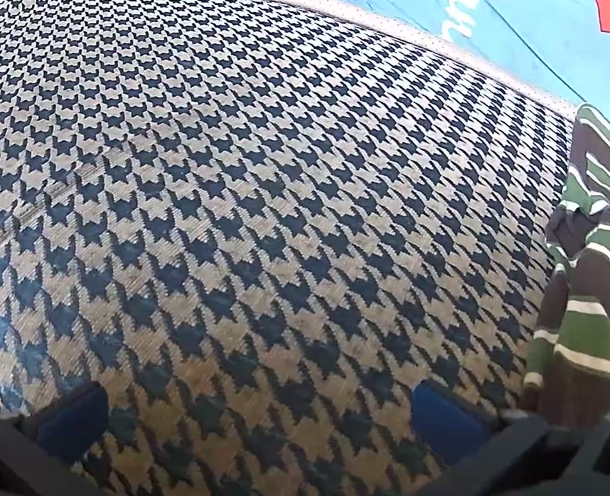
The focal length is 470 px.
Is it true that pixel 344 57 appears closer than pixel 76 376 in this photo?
No

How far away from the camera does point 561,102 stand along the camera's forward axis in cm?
47.4

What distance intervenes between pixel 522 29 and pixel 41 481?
60.0 centimetres

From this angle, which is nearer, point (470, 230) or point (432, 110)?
point (470, 230)

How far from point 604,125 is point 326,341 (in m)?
0.383

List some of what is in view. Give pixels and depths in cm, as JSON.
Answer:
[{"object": "bed", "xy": [186, 158], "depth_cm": 27.0}]

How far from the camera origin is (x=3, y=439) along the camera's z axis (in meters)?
0.068

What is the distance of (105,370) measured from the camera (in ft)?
0.545

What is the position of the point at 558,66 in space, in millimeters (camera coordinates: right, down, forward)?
(310, -221, 477)

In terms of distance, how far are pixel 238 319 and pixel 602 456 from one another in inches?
5.82

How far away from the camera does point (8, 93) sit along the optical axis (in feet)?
0.969

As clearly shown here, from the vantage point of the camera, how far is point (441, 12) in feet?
1.654

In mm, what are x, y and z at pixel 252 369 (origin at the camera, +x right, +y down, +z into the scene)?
(-20, 47, 176)

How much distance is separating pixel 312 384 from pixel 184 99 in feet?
0.792

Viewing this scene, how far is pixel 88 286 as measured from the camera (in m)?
0.188

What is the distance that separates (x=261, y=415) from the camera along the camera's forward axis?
0.164 meters

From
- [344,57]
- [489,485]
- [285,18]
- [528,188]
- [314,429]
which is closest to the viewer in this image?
[489,485]

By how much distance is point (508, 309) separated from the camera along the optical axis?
229mm
